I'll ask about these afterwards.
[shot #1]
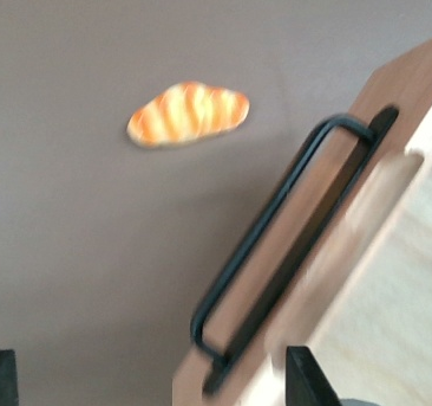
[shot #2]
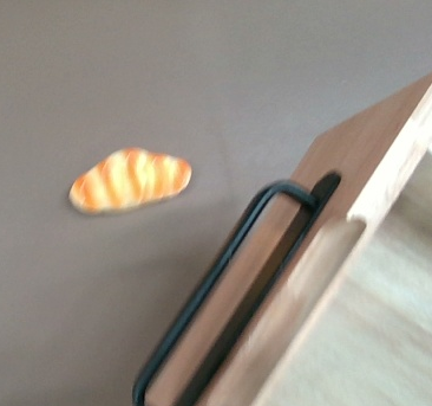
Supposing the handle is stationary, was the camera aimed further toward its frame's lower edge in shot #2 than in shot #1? No
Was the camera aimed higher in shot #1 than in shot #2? No
